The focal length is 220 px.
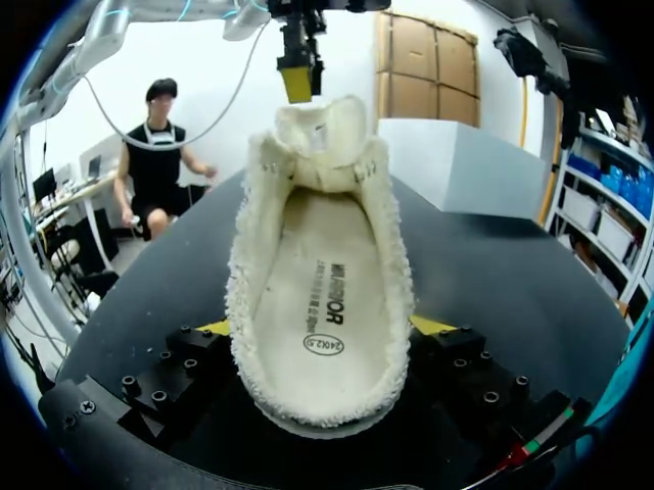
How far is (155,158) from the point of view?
2.759ft

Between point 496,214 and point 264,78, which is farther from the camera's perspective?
point 264,78

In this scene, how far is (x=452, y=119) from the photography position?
1136mm

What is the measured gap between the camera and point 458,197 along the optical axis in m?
0.292

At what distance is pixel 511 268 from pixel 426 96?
140.5cm

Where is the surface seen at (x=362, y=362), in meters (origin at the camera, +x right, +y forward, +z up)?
(0.015, 0.077, -0.049)

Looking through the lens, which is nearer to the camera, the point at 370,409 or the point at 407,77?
the point at 370,409

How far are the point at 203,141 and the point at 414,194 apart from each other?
159.4 cm

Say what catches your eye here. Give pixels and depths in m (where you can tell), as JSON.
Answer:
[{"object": "tongue", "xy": [318, 127]}, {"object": "printed insole", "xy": [319, 300], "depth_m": 0.111}, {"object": "shoe", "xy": [318, 256], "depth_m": 0.141}]

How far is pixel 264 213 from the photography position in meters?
0.106

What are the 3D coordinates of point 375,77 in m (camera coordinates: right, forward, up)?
(0.327, 1.111, 1.092)

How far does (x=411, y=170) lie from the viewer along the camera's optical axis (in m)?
0.390

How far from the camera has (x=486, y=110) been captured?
1026 millimetres

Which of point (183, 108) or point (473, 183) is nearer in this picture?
point (473, 183)

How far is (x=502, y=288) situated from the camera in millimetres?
149

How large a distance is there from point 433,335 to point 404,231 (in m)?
0.181

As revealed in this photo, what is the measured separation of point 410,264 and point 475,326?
81mm

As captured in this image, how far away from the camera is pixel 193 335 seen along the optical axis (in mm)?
68
